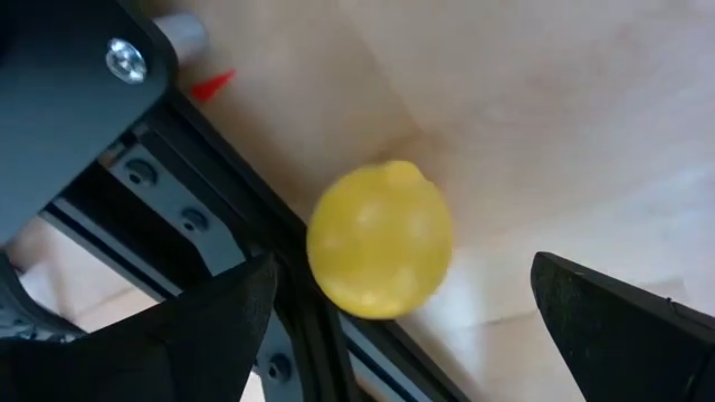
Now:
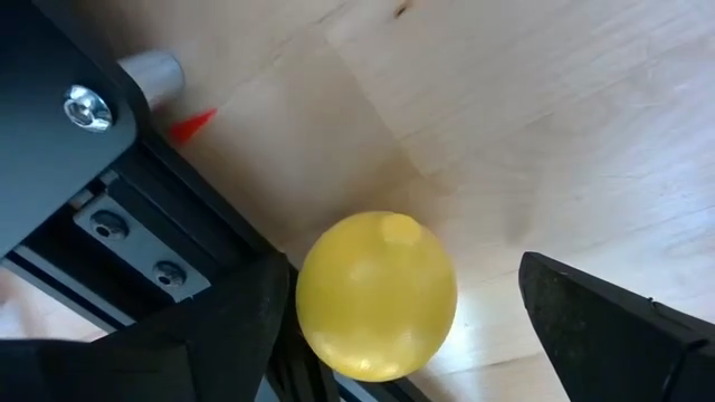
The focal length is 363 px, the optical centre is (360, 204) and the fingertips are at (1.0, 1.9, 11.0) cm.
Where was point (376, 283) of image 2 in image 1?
[380, 226]
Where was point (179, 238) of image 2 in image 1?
[202, 188]
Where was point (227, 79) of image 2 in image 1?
[246, 41]
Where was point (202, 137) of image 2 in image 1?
[221, 97]
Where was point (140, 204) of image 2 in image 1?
[167, 155]
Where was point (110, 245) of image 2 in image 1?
[139, 193]
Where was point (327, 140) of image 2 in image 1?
[335, 99]
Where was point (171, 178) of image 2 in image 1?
[194, 133]
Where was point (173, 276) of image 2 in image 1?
[197, 223]
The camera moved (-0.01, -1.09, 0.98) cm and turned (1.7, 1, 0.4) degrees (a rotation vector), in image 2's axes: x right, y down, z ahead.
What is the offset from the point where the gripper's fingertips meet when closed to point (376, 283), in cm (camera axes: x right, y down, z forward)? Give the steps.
Same point in image 1: (380, 226)
Lens distortion: small
With the camera's turn undone = (380, 226) rotated by (-1.7, -1, -0.4) degrees = (374, 237)
Parallax in y = 237 − 283 = -46 px
Pixels from centre = 237 − 204 = 33 px
Depth = (focal length × move down − pixels from centre × move ahead) / parallax = (363 × (-1.09) − 33 × 0.98) / (-46) = (-395.67 − 32.34) / (-46) = -428.01 / (-46) = 9.3 cm
Right of the camera = (x − centre x) × depth / focal length = (376 − 360) × 9.3 / 363 = 0.4 cm
Down from the camera = (y − centre y) × depth / focal length = (283 − 204) × 9.3 / 363 = 2.0 cm
From the fingertips = (right, down, depth) − fingertips = (0.4, 2.0, 9.3) − (1.0, 1.9, 11.0) = (-0.6, 0.1, -1.7) cm
Between the fingers? yes
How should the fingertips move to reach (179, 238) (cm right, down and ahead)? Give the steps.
Same point in image 1: (202, 188)
Lens distortion: small
With the camera's turn undone = (202, 188) rotated by (-1.7, -1, -0.4) degrees = (194, 200)
Parallax in y = 200 − 238 = -38 px
Pixels from centre = 200 − 204 = -4 px
Depth = (focal length × move down − pixels from centre × move ahead) / parallax = (363 × (-1.09) − (-4) × 0.98) / (-38) = (-395.67 − (-3.92)) / (-38) = -391.75 / (-38) = 10.3 cm
Right of the camera = (x − centre x) × depth / focal length = (179 − 360) × 10.3 / 363 = -5.1 cm
Down from the camera = (y − centre y) × depth / focal length = (238 − 204) × 10.3 / 363 = 1.0 cm
From the fingertips = (right, down, depth) − fingertips = (-5.1, 1.0, 10.3) − (1.0, 1.9, 11.0) = (-6.1, -0.9, -0.7) cm
Between the fingers? no
